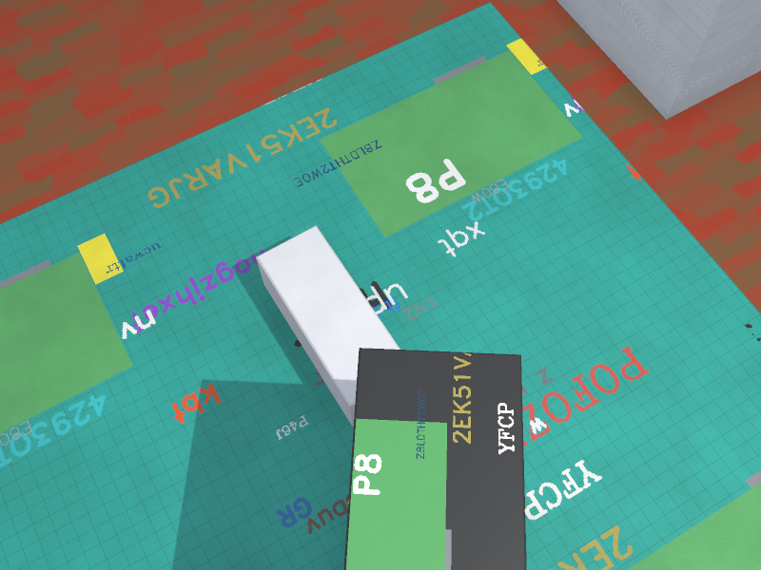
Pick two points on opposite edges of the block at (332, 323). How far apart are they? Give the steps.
Physical size ≈ 4.4 cm
Edges: (301, 343), (367, 302)
Size in the image = √((367 - 301)² + (343 - 302)²) = 78 px
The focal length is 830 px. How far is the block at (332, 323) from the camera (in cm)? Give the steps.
Depth = focal length · physical size / size in the image = 830 · 4.4 / 78 = 46.8 cm
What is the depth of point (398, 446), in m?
0.295
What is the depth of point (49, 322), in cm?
50.1
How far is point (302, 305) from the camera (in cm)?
46.2
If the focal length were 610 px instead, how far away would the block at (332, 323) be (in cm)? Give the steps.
Depth = focal length · physical size / size in the image = 610 · 4.4 / 78 = 34.4 cm
